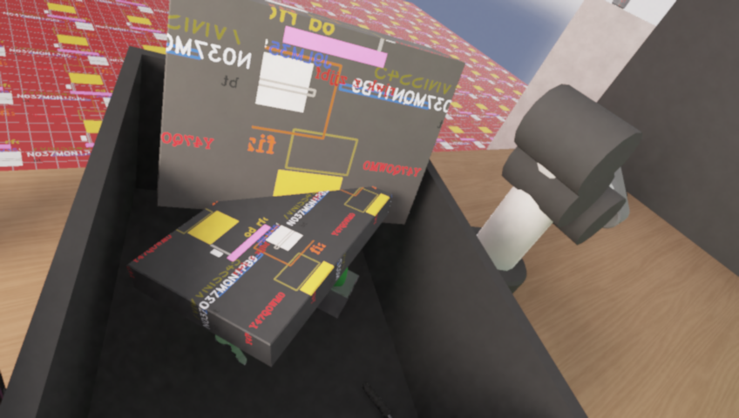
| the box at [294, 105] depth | 31.5 centimeters |
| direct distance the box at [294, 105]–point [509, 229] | 35.2 centimeters |
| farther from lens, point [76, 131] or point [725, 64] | point [76, 131] |
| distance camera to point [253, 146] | 32.1 centimeters |
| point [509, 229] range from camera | 54.5 centimeters |
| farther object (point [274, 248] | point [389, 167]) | point [389, 167] |
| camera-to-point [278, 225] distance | 32.1 centimeters |
